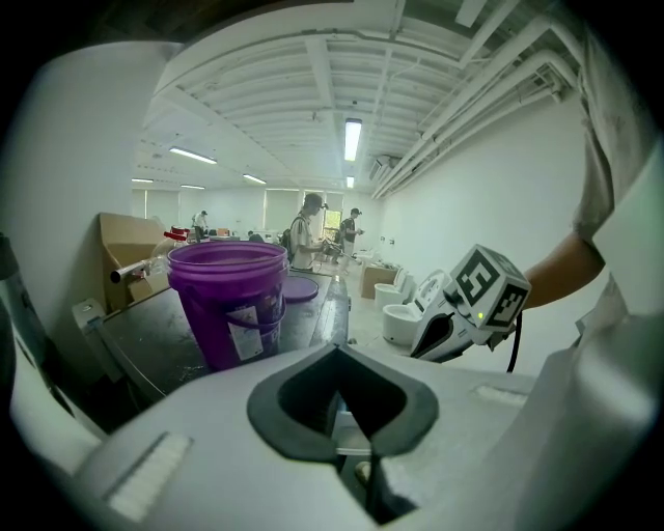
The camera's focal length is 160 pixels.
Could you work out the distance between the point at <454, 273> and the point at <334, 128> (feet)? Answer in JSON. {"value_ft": 8}
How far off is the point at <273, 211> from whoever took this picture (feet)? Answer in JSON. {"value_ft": 13}
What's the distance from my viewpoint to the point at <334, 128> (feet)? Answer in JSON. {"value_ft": 6}
